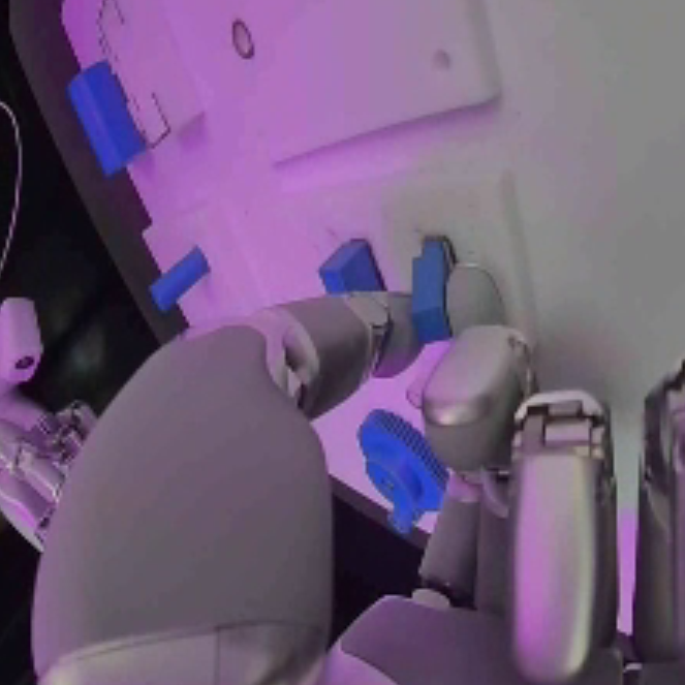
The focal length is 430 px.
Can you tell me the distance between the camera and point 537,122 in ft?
0.315

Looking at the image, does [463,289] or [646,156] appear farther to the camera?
[463,289]

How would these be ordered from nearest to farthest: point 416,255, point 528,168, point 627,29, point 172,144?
point 627,29 → point 528,168 → point 416,255 → point 172,144

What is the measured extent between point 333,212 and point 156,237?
0.245 m

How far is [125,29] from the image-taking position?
175 millimetres

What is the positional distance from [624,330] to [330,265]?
101 mm

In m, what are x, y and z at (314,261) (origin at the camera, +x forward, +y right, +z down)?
(0.192, -0.013, -0.029)

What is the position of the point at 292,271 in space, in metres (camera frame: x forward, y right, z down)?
(0.216, -0.026, -0.029)

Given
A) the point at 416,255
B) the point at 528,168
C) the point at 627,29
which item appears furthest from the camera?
the point at 416,255

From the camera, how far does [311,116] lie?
0.460ft

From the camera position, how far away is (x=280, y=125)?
0.154m

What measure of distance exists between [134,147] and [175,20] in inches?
4.48

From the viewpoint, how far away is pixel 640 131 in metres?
0.079

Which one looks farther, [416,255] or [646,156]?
[416,255]

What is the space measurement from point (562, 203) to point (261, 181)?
141mm

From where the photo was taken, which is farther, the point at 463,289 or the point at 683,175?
the point at 463,289

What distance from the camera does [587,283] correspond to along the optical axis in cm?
10.9

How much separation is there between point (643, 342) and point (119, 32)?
0.253 m

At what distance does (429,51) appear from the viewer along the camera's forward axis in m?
0.099

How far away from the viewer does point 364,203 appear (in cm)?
14.5

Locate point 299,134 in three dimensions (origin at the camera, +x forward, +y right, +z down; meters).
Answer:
(0.149, -0.017, -0.061)

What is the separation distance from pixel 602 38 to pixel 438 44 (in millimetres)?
41

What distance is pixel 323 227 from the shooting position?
0.169 m
